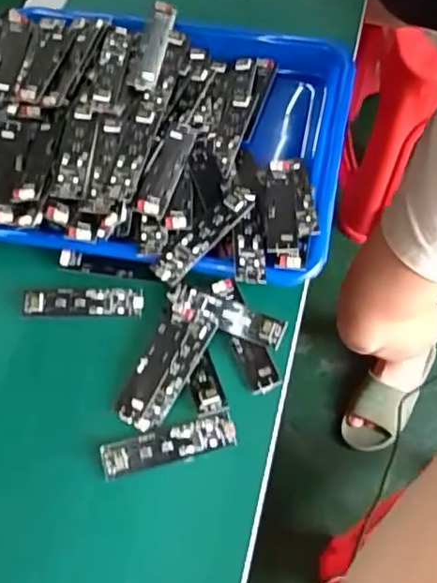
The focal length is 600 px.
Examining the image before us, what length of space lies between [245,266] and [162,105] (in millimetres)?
174

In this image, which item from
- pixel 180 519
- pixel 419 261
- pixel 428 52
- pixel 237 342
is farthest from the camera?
pixel 428 52

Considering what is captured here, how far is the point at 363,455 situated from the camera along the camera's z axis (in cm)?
108.2

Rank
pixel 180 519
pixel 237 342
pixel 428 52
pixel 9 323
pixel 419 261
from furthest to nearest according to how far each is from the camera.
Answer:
pixel 428 52 → pixel 419 261 → pixel 9 323 → pixel 237 342 → pixel 180 519

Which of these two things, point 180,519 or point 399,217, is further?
point 399,217

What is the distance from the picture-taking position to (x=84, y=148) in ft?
1.591

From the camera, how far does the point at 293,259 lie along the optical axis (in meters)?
0.443

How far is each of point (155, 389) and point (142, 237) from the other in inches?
4.54

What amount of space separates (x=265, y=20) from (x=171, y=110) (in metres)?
0.174

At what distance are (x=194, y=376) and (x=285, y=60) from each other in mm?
304

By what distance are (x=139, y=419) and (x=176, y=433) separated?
29 millimetres

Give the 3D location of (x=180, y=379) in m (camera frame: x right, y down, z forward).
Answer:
(-0.027, 0.064, 0.437)

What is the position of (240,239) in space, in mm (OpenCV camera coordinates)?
(17, -39, 455)

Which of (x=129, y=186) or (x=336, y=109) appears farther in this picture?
(x=336, y=109)

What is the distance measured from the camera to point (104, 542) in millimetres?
408

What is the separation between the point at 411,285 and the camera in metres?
0.665

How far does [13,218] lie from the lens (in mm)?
476

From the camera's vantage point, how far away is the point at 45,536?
42.0cm

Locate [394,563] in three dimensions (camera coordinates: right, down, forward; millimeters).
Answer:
(54, 84, 179)

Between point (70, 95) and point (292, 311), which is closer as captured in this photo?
point (292, 311)

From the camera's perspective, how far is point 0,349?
485 millimetres

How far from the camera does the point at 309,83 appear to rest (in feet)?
1.774

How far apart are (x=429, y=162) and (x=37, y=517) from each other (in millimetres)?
507
